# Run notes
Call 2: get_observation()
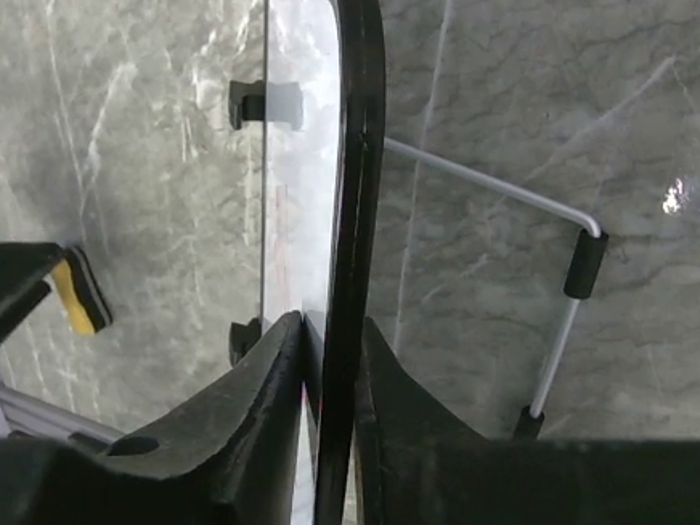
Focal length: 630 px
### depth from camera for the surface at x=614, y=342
about 25.3 cm

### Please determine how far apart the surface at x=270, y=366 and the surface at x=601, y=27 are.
about 17.3 cm

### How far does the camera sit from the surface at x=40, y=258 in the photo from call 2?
about 44.0 cm

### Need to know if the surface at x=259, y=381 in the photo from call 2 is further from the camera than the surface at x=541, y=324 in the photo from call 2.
no

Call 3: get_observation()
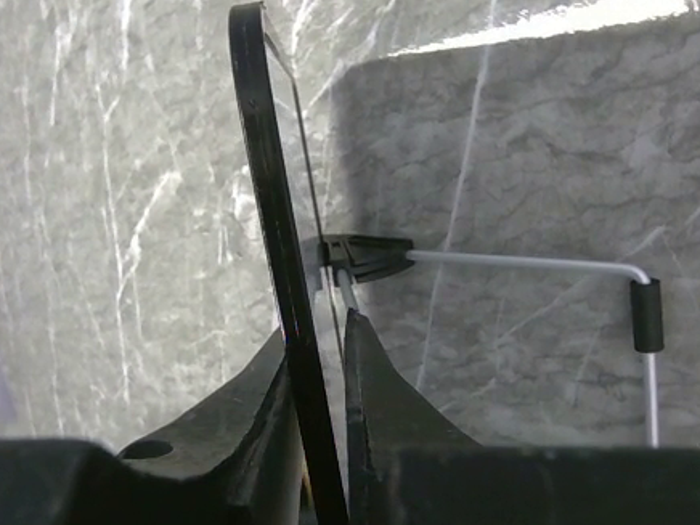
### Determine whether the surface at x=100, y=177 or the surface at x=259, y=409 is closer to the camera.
the surface at x=259, y=409

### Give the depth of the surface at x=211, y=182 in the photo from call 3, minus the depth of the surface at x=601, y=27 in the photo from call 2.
18.1 cm

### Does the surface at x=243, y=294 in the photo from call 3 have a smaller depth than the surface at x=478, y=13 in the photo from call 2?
no

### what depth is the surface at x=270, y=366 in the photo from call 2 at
about 10.7 cm

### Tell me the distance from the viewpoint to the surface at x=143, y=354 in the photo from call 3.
about 51.3 cm

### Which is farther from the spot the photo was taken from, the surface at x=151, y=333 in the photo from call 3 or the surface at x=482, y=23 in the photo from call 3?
the surface at x=151, y=333 in the photo from call 3

